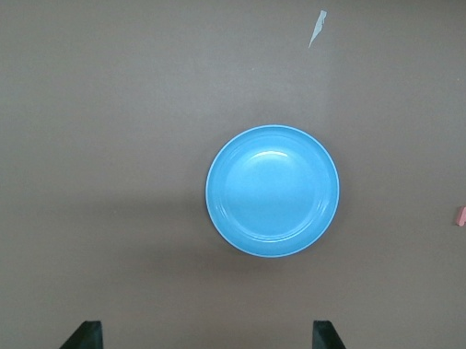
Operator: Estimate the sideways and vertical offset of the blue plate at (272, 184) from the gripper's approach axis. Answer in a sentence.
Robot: It's 71mm right and 43mm up.
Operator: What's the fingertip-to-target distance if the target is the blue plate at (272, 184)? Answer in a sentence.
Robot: The gap is 390mm.
